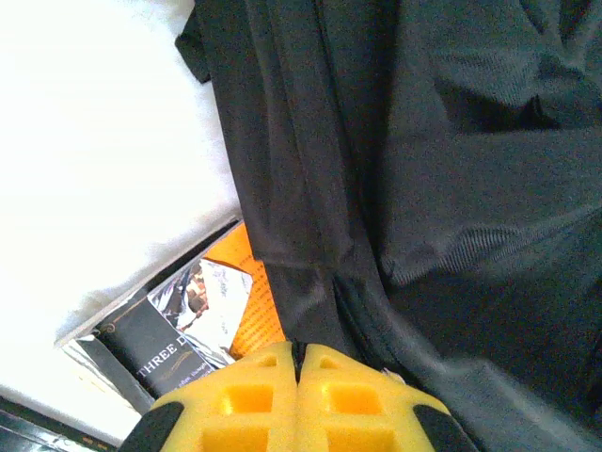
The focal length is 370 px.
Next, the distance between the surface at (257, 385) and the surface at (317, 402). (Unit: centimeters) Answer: about 1.3cm
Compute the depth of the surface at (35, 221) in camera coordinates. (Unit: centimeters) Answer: about 22.3cm
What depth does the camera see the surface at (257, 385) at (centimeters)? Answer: about 7.2cm
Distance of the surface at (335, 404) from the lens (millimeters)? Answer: about 72mm
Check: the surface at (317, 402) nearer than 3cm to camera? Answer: no
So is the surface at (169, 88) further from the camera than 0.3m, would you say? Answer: no
